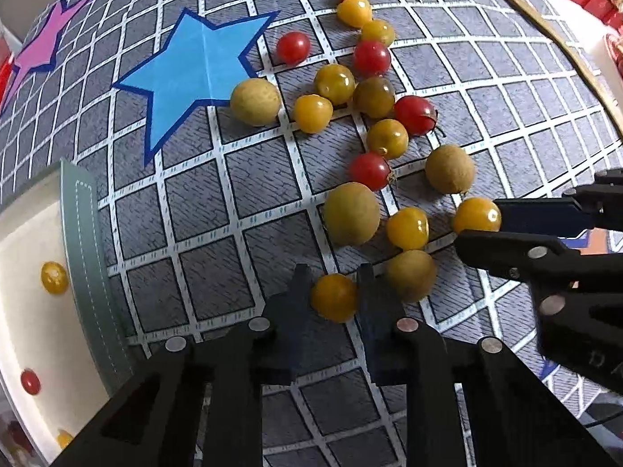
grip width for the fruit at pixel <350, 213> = 2.4 cm.
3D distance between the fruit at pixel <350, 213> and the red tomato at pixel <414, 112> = 6.2 cm.
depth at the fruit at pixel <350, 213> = 11.3 cm.
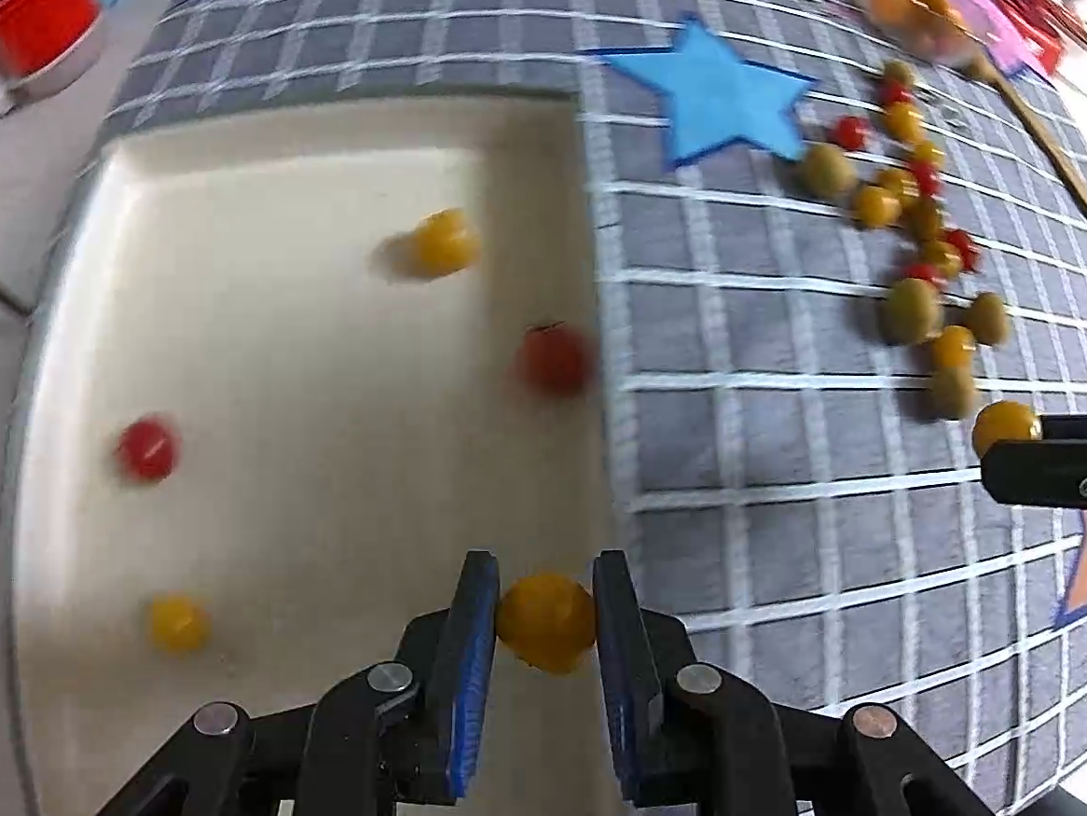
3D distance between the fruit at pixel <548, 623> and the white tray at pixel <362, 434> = 10.1 cm.
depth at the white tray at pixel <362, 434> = 17.9 cm.
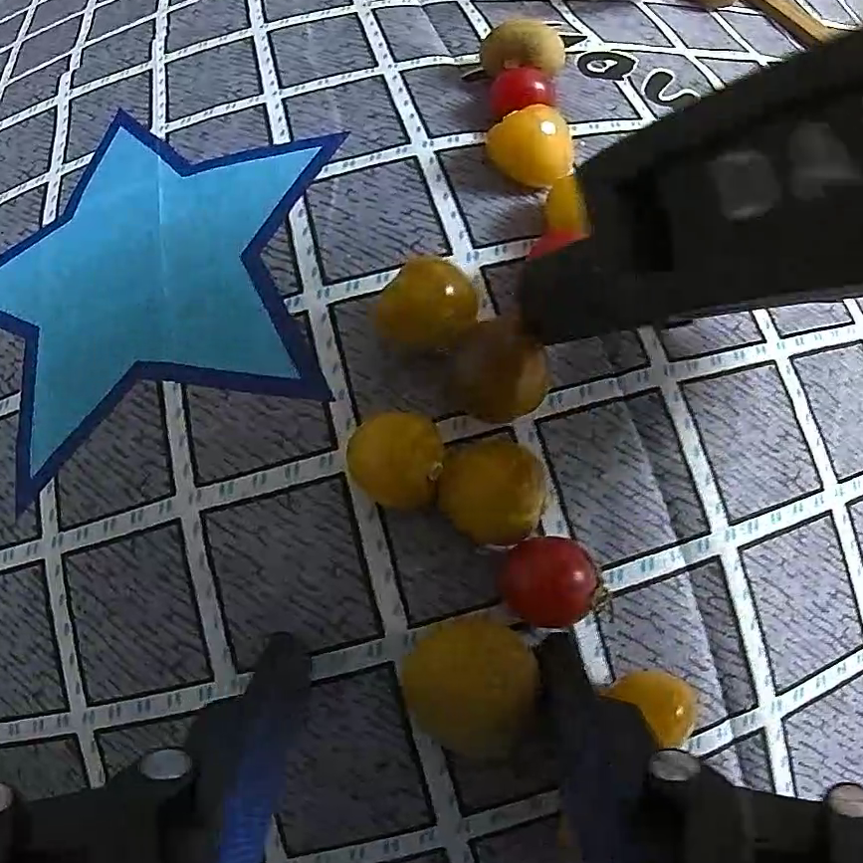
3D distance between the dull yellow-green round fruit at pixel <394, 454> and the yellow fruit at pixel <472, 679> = 4.5 cm.
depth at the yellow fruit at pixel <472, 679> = 10.5 cm.
